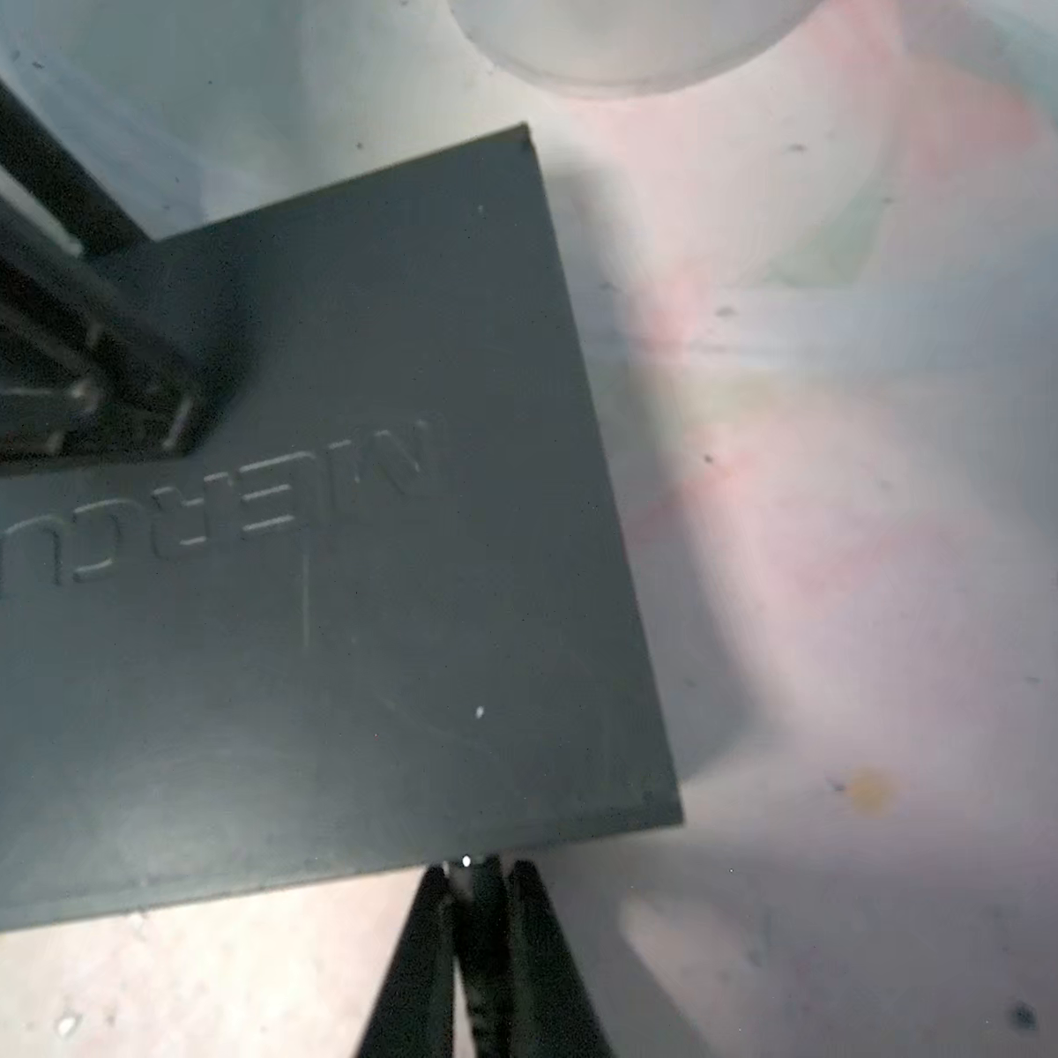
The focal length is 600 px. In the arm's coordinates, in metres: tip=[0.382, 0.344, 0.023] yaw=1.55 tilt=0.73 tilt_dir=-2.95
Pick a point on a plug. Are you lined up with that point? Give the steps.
Plug: pixel (467, 862)
Where the gripper would land if lowered straight down: (466, 895)
Error right in the picture ≈ 0.003 m
Error up in the picture ≈ 0.007 m
Picture right, in the arm's axes = (cos(yaw), sin(yaw)) = (cos(1.55), sin(1.55)) = (0.021, 1.000)
Picture up, in the arm's axes = (-sin(yaw), cos(yaw)) = (-1.000, 0.021)
Move = error right × picture right + error up × picture up = 0.003 × (0.021, 1.000) + 0.007 × (-1.000, 0.021) = (-0.007, 0.003) m
Target = tip + move = (0.382, 0.344) + (-0.007, 0.003) = (0.375, 0.347) m
Distance to move = √((-0.007)² + 0.003²) = 0.008 m
Lined up (within 0.02 m)? 0.008 < 0.02, so yes
